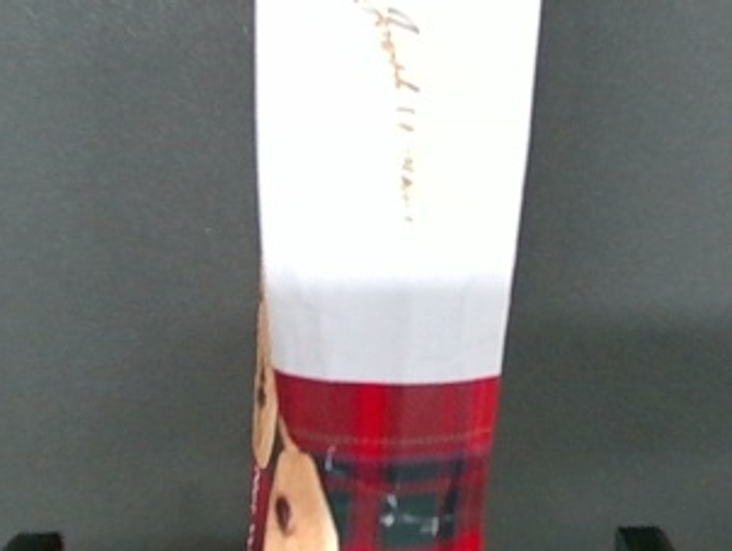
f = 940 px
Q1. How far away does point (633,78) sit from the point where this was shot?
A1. Along the camera's viewing axis, point (633,78) is 0.208 m out.

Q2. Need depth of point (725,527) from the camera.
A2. Along the camera's viewing axis, point (725,527) is 0.226 m out.

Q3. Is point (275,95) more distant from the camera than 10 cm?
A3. Yes

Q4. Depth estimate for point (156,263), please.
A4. Along the camera's viewing axis, point (156,263) is 0.206 m out.

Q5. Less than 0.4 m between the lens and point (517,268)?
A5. Yes

